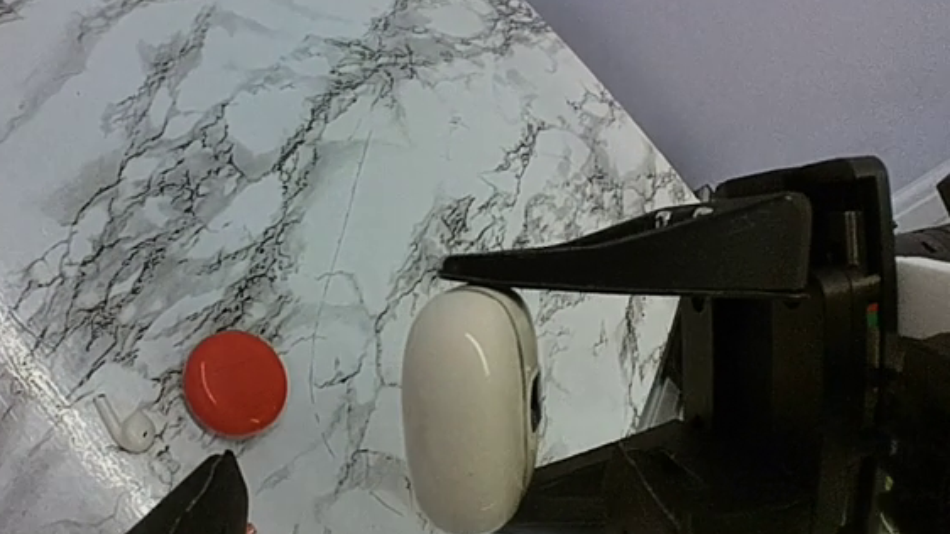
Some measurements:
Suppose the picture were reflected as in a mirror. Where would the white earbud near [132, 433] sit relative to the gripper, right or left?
right
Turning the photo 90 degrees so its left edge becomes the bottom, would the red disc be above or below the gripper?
below
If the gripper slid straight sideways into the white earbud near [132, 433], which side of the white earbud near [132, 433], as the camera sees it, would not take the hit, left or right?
left
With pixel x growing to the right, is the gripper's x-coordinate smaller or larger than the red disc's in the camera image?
larger
